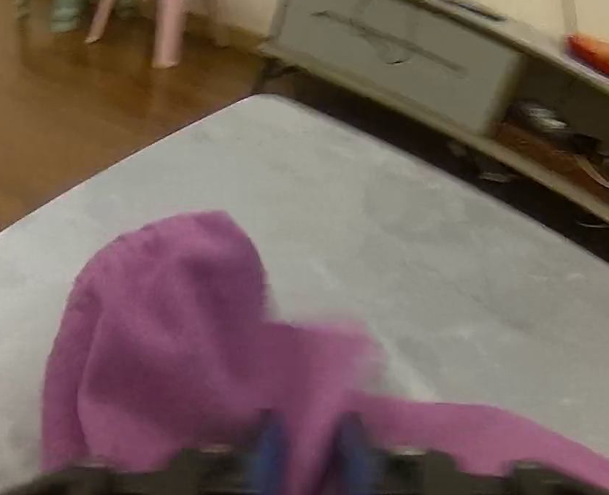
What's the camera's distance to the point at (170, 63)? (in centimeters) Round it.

172 cm

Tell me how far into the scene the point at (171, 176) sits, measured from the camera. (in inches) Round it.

13 in

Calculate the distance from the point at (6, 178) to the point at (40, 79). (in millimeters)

554 mm

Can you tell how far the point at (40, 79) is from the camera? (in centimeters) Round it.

148 cm

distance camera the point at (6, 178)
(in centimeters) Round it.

108 cm

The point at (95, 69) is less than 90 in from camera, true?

Yes

